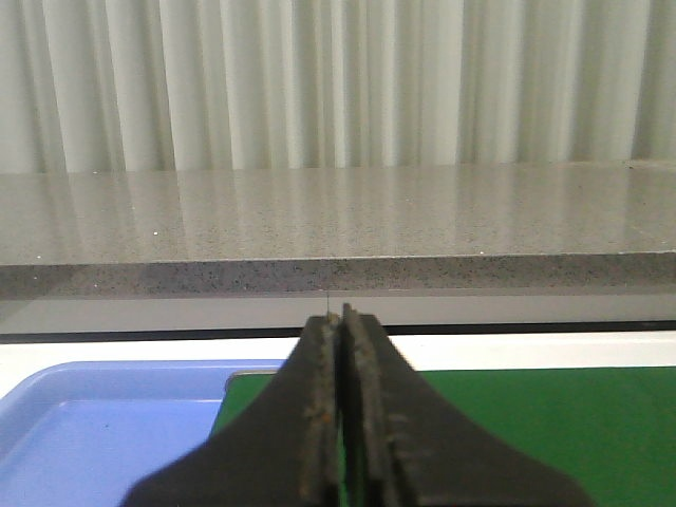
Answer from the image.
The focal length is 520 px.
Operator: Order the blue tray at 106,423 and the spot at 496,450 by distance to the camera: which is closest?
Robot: spot at 496,450
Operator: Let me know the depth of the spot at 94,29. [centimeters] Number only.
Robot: 108.6
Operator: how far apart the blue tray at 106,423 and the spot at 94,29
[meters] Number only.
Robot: 0.912
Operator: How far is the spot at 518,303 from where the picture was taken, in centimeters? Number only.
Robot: 59.4
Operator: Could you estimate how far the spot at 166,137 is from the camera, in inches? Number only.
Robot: 45.1
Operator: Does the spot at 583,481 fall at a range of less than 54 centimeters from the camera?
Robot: Yes.
